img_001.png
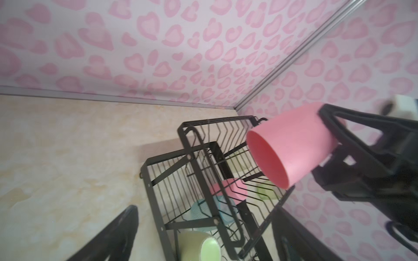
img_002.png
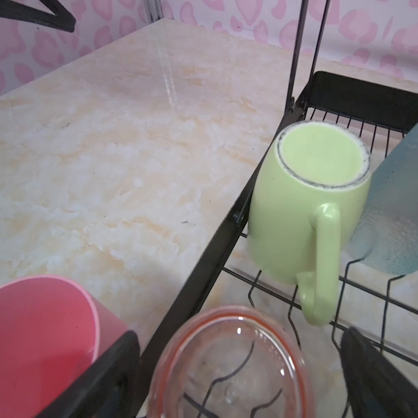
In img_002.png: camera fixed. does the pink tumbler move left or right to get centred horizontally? right
